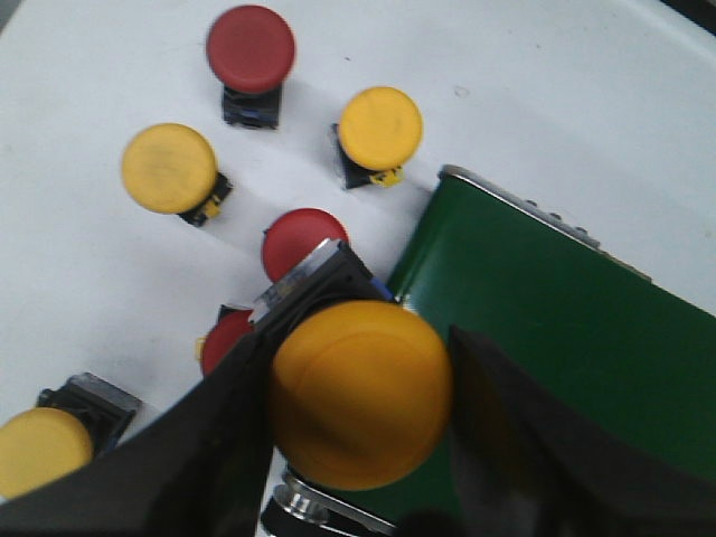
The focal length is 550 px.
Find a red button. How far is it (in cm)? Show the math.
Position in the image: (250, 44)
Edges: (207, 49), (294, 49)
Size in pixels = 294 - 207 = 87 px
Physical size ~ 3.7 cm
Depth = focal length * physical size / size in pixels = 550 * 3.7 / 87 = 23.4 cm
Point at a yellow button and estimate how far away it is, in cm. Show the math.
Position in the image: (170, 161)
Edges: (122, 168), (216, 168)
Size in pixels = 216 - 122 = 94 px
Physical size ~ 3.7 cm
Depth = focal length * physical size / size in pixels = 550 * 3.7 / 94 = 21.6 cm
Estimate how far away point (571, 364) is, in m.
0.256
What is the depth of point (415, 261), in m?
0.250
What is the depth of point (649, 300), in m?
0.262
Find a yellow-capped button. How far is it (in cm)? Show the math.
Position in the image: (361, 391)
Edges: (360, 301), (360, 489)
Size in pixels = 489 - 301 = 188 px
Physical size ~ 3.8 cm
Depth = focal length * physical size / size in pixels = 550 * 3.8 / 188 = 11.1 cm
